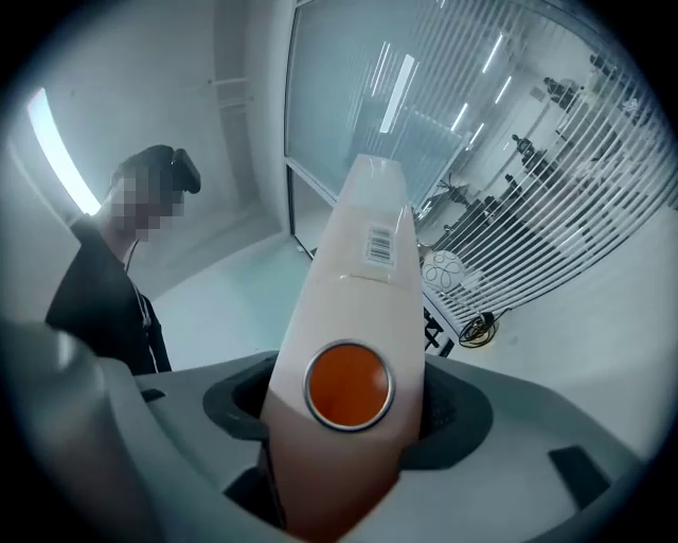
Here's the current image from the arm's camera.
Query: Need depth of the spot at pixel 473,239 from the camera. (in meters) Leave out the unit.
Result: 0.441
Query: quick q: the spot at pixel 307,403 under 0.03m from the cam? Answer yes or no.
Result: No
